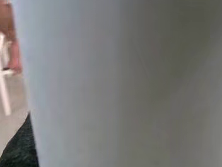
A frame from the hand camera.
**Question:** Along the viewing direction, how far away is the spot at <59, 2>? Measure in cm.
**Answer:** 4.3 centimetres

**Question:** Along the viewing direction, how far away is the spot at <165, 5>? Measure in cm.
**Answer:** 4.1 centimetres

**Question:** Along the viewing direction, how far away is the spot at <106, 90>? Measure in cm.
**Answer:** 4.8 centimetres

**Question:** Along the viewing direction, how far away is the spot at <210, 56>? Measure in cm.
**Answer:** 4.4 centimetres

